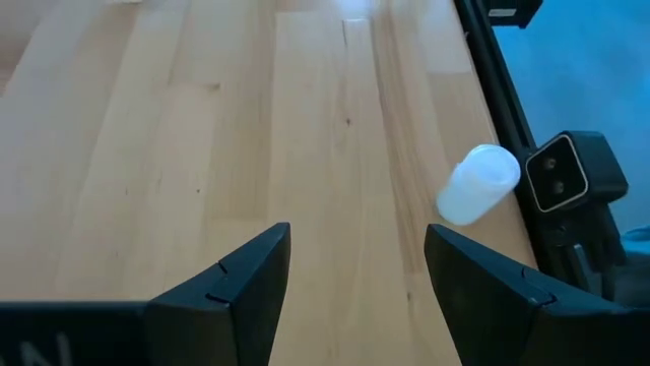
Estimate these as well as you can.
(1) How far should the jaws open to grab the white bottle at column 483, row 178? Report lengths in millimetres. Leave out the unit.
Solution: 32
